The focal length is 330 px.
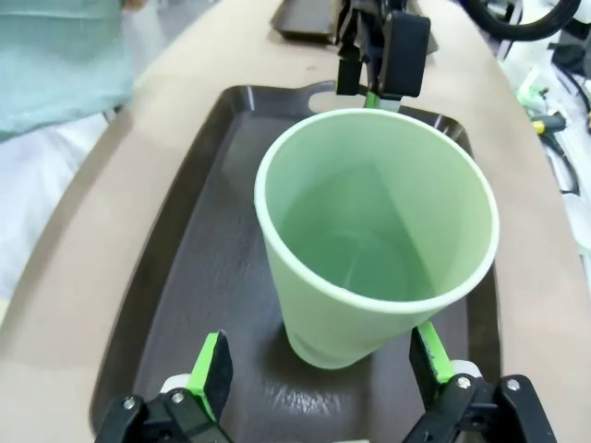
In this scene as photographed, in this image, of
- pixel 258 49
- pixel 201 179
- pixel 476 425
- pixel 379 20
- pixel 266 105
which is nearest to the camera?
pixel 476 425

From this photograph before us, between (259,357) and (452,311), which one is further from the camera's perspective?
(452,311)

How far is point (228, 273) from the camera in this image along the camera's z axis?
0.267m

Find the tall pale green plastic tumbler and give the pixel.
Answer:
(373, 239)

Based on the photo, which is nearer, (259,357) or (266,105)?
(259,357)

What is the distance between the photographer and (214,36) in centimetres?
51.0

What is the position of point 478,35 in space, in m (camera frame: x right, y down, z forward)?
(0.423, -0.438, 0.603)

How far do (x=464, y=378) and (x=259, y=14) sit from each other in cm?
68.0

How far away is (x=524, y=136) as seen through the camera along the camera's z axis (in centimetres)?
39.9

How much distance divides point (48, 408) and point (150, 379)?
103mm

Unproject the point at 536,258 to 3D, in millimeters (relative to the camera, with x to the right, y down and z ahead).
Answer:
(254, 34, 288)

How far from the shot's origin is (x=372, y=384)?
8.62 inches

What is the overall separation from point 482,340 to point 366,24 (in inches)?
10.20

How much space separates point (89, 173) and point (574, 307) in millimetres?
548

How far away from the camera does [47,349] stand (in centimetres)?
22.0

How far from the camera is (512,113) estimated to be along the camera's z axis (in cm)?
42.8

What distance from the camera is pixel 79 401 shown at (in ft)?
0.656

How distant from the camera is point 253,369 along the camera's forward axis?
224 mm
